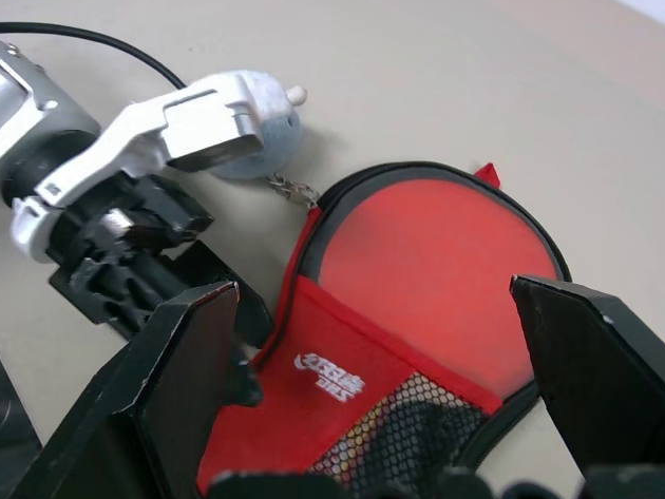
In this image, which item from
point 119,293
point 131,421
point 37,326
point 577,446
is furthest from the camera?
point 37,326

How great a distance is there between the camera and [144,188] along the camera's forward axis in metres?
0.17

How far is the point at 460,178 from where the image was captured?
32.0cm

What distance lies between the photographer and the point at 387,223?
0.29 m

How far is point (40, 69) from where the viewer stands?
18.1 centimetres

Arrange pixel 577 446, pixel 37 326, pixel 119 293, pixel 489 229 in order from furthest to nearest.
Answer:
pixel 489 229 → pixel 37 326 → pixel 119 293 → pixel 577 446

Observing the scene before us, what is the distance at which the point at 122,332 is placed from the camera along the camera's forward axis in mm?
183

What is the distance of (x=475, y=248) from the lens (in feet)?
0.96

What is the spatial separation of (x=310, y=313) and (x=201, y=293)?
0.16 metres

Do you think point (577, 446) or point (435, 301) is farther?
point (435, 301)

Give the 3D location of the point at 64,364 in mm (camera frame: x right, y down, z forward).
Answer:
(-140, 60, 215)

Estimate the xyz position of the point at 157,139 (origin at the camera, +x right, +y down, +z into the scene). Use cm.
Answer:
(-7.2, -4.5, 17.0)

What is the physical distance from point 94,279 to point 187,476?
0.408ft

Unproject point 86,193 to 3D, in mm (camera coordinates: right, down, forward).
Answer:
(-98, -22, 163)

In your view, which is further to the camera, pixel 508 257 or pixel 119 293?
pixel 508 257

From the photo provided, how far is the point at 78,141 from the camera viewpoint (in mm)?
173

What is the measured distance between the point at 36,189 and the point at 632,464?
197 millimetres

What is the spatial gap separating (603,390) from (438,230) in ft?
0.75

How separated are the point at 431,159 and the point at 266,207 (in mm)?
141

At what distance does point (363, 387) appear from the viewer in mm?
228

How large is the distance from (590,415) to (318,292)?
184mm

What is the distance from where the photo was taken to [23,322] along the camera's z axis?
224 mm
